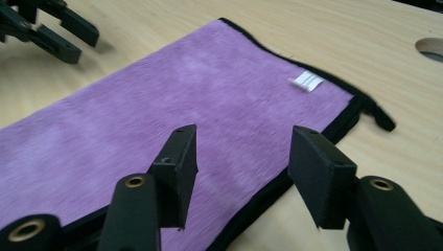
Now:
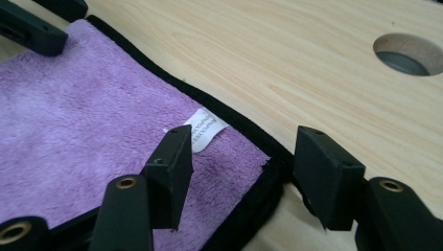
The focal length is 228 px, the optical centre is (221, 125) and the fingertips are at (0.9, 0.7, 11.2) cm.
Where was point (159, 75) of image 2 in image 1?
[274, 54]
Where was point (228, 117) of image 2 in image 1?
[325, 75]
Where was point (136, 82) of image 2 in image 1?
[259, 56]
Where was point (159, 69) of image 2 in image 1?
[272, 51]
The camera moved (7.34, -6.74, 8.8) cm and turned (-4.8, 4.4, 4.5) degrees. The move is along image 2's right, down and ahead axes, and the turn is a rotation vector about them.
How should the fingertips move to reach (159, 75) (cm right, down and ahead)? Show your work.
Same point in image 1: (274, 54)
Lens distortion: small
With the camera's turn undone = (274, 54) rotated by (4.8, -4.4, -4.5) degrees = (251, 30)
Disparity in x = 251 − 159 = 92 px
Pixels from centre = 251 − 221 = 30 px
Depth = (focal length × move right − pixels from centre × move ahead) ÷ disparity = (228 × 7.34 − 30 × 8.8) ÷ 92 = (1673.52 − 264) ÷ 92 = 1409.52 ÷ 92 = 15.3 cm
Right of the camera = (x − centre x) × depth ÷ focal length = (159 − 221) × 15.3 ÷ 228 = -4.2 cm
Down from the camera = (y − centre y) × depth ÷ focal length = (75 − 125) × 15.3 ÷ 228 = -3.4 cm
From the fingertips = (right, down, depth) − fingertips = (-4.2, -3.4, 15.3) − (0.9, 0.7, 11.2) = (-5.1, -4.1, 4.1) cm
Is that point where the fingertips would close? no
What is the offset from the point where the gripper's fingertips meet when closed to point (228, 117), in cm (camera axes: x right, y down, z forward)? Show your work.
Same point in image 1: (325, 75)
Lens distortion: small
With the camera's turn undone = (325, 75) rotated by (4.8, -4.4, -4.5) degrees = (302, 49)
Disparity in x = 302 − 228 = 74 px
Pixels from centre = 302 − 221 = 81 px
Depth = (focal length × move right − pixels from centre × move ahead) ÷ disparity = (228 × 7.34 − 81 × 8.8) ÷ 74 = (1673.52 − 712.8) ÷ 74 = 960.72 ÷ 74 = 13.0 cm
Right of the camera = (x − centre x) × depth ÷ focal length = (228 − 221) × 13.0 ÷ 228 = 0.4 cm
Down from the camera = (y − centre y) × depth ÷ focal length = (117 − 125) × 13.0 ÷ 228 = -0.5 cm
From the fingertips = (right, down, depth) − fingertips = (0.4, -0.5, 13.0) − (0.9, 0.7, 11.2) = (-0.5, -1.2, 1.8) cm
Is that point where the fingertips would close? no
